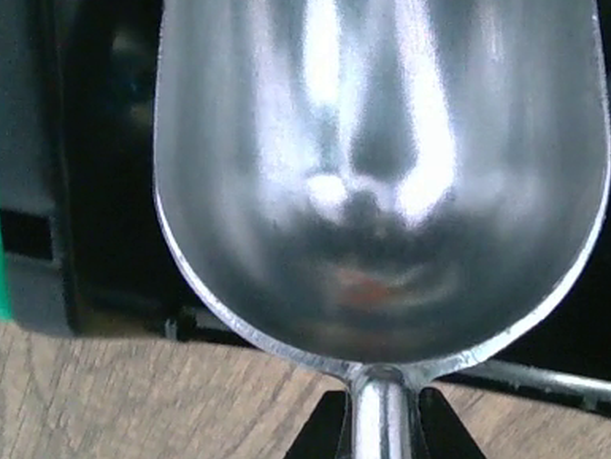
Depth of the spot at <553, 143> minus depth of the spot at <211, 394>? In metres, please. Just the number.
-0.122
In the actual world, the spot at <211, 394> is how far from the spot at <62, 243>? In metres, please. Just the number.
0.135
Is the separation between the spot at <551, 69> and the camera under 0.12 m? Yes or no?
yes
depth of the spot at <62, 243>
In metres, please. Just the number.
0.083
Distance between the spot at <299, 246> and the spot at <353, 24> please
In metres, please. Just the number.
0.034
